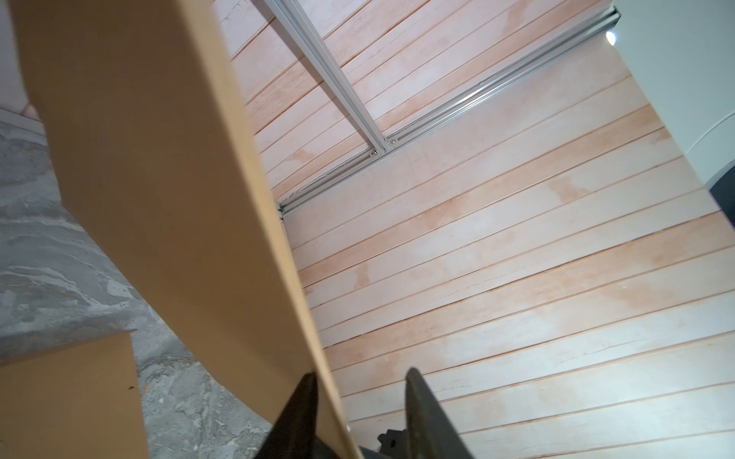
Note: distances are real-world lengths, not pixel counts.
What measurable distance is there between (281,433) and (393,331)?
26.95 inches

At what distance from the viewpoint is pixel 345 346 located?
2.478 ft

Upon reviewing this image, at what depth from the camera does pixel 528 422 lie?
0.584 m

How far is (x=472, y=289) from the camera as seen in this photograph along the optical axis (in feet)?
2.136

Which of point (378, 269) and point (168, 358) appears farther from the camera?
point (378, 269)

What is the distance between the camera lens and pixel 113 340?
1.109ft

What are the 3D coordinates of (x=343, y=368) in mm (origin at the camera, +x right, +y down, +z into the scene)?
(-50, 367, 752)

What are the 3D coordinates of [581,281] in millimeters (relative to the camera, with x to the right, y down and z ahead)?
(493, 98, 574)

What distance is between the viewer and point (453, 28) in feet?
1.623

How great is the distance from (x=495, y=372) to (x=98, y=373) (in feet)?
2.396

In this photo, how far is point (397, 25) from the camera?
1.495 feet

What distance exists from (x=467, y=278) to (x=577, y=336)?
248 millimetres

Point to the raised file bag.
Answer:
(159, 158)

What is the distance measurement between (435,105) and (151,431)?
2.665 ft

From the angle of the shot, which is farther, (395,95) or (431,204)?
(431,204)

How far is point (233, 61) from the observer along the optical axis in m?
0.411

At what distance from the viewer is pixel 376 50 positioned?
1.587ft

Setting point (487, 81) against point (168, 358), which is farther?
point (487, 81)
